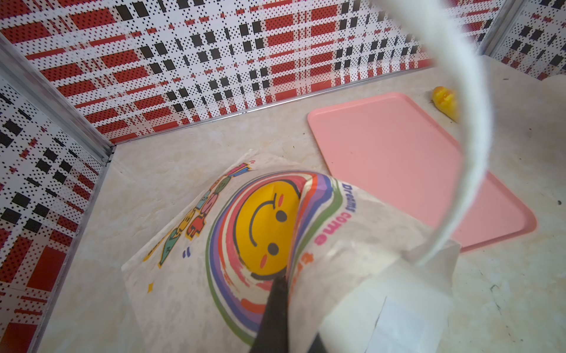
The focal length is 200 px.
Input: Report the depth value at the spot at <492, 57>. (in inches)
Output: 25.6 inches.
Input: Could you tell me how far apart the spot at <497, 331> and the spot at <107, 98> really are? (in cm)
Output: 80.7 centimeters.
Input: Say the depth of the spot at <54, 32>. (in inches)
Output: 14.7 inches.
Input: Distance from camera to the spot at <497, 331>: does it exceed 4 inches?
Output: Yes.
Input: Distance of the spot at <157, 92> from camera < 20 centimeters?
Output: No.
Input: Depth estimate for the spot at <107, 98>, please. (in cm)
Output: 47.7 centimeters.
